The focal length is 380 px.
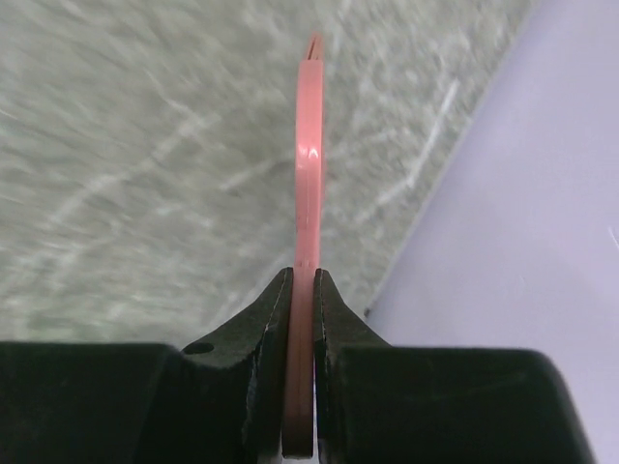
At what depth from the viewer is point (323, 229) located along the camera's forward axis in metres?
0.32

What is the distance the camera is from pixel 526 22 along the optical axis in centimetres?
35.3

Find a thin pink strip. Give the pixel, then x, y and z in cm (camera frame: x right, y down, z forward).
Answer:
(308, 174), at (-0.3, -2.1, 14.1)

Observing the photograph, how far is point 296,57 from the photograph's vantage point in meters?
0.26

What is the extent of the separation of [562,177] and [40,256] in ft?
1.28

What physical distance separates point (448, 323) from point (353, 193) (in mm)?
155

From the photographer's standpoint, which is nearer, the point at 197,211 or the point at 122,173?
the point at 122,173

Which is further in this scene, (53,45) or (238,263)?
(238,263)

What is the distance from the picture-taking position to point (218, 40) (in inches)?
8.95

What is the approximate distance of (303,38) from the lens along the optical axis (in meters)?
0.25

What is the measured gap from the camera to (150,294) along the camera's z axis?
0.862ft

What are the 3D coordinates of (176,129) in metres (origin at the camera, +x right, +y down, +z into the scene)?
(-0.086, -0.062, 0.233)

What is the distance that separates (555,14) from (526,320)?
29.9cm

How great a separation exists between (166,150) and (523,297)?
29.7 cm

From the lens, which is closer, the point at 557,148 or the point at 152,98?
the point at 152,98

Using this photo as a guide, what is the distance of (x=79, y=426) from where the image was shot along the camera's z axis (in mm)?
30

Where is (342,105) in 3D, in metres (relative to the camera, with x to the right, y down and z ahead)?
(0.020, -0.093, 0.286)

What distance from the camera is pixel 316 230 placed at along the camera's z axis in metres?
0.15
